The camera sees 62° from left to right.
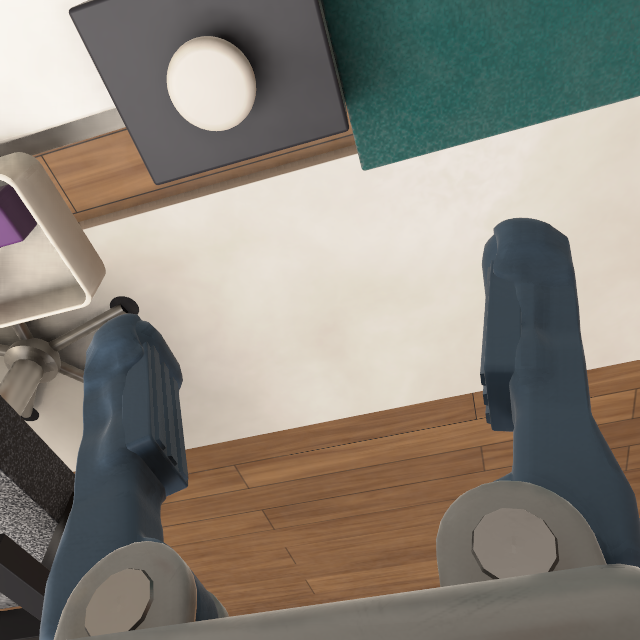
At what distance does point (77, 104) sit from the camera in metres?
0.288

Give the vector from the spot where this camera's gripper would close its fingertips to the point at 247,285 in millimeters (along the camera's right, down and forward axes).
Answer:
(-163, -74, 1073)

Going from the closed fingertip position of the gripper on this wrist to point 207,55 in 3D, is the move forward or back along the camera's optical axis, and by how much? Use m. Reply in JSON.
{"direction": "forward", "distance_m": 0.085}

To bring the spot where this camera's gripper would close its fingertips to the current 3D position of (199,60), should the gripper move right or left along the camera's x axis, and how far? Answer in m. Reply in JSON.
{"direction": "left", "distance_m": 0.047}

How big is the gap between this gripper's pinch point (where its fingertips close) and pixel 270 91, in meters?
0.152

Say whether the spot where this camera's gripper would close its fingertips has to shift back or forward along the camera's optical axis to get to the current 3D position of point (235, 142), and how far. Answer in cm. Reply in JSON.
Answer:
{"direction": "forward", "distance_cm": 12.8}

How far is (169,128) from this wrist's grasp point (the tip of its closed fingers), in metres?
0.166

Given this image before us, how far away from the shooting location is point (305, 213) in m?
1.088

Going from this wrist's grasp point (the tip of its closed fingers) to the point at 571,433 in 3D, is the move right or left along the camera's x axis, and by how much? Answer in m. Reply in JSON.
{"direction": "right", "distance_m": 0.034}

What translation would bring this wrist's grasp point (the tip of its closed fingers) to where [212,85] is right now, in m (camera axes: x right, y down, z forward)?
(-0.043, -0.091, 0.092)

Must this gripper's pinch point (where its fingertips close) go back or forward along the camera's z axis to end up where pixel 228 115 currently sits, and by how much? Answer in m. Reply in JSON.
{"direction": "forward", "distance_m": 0.099}

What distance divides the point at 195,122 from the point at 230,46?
1.31 inches

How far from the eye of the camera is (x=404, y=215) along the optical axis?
1094mm

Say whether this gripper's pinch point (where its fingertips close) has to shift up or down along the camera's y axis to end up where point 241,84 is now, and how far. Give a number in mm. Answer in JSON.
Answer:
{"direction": "up", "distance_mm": 92}

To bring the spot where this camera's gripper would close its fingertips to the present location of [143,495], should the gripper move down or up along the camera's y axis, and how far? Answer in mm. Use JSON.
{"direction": "down", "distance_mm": 33}

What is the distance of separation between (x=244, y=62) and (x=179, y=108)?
0.108 ft

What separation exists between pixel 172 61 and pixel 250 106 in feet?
0.112

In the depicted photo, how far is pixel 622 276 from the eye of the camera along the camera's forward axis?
1.195 meters

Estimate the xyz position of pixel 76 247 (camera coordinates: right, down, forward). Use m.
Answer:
(-0.146, -0.043, 0.319)

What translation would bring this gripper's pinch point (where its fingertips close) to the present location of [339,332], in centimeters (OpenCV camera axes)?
(4.7, 3.3, 116.1)
